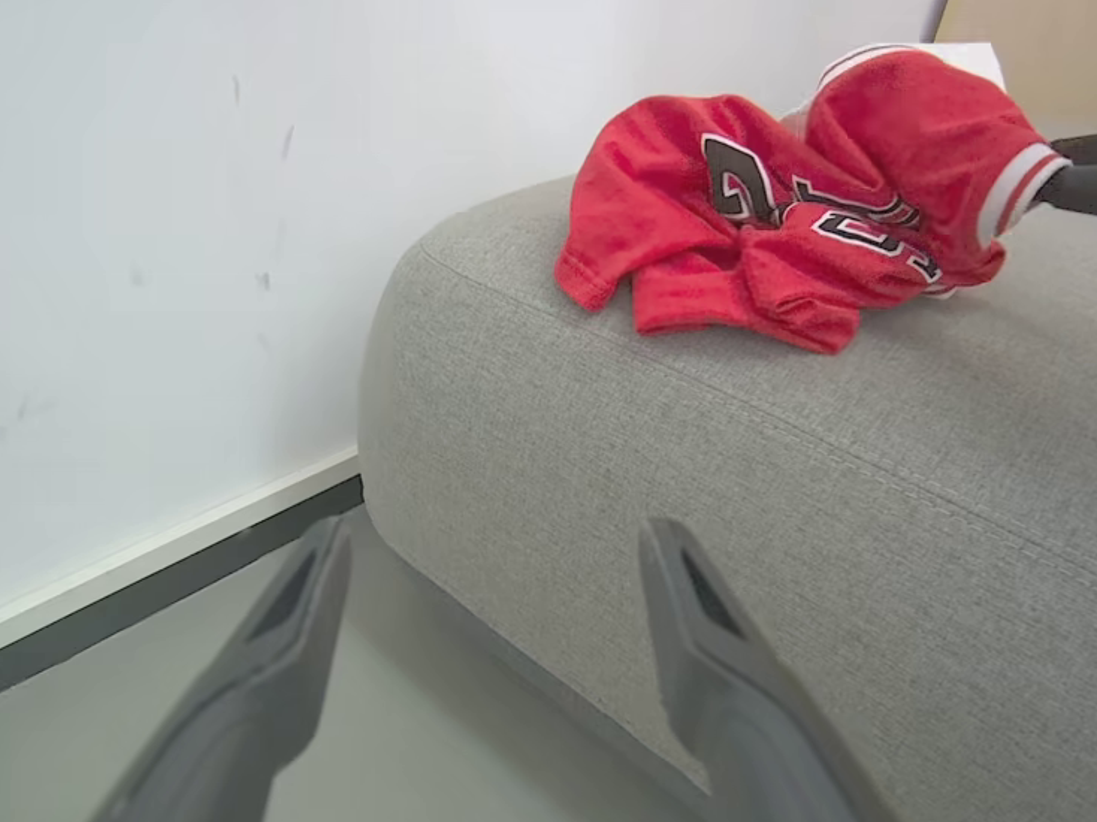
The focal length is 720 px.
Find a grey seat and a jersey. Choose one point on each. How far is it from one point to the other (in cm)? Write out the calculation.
Grey seat: pixel (1043, 517), depth ≈ 26.5 cm
Jersey: pixel (777, 226), depth ≈ 33.2 cm
Difference in the image plane ≈ 15.7 cm
Depth difference = 33.2 - 26.5 = 6.7 cm
Total distance = √(difference in the image plane² + depth difference²) = √(15.7² + 6.7²) = 17.1 cm
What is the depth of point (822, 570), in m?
0.296
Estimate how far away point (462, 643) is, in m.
0.595
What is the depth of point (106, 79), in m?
0.400
